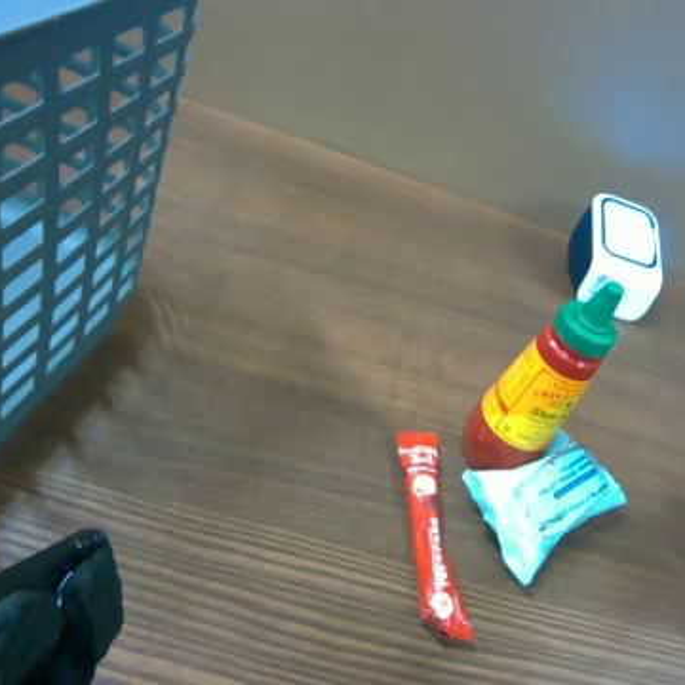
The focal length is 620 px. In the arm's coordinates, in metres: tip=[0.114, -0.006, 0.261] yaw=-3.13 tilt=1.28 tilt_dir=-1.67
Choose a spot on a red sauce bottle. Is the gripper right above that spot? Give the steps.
Red sauce bottle: at (528, 402)
Spot straight below the gripper: below the image
Gap right in the image ~ 0.154 m
Gap up in the image ~ 0.237 m
Image right, in the arm's axes = (cos(yaw), sin(yaw)) = (cos(-3.13), sin(-3.13)) = (-1.000, -0.012)
Image up, in the arm's axes = (-sin(yaw), cos(yaw)) = (0.012, -1.000)
Move = gap right * image right + gap up * image up = 0.154 * (-1.000, -0.012) + 0.237 * (0.012, -1.000) = (-0.151, -0.239) m
Target = tip + move = (0.114, -0.006) + (-0.151, -0.239) = (-0.037, -0.245) m
Distance to move = sqrt((-0.151)**2 + (-0.239)**2) = 0.283 m
Lined up (within 0.02 m)? 0.283 >= 0.02, so no
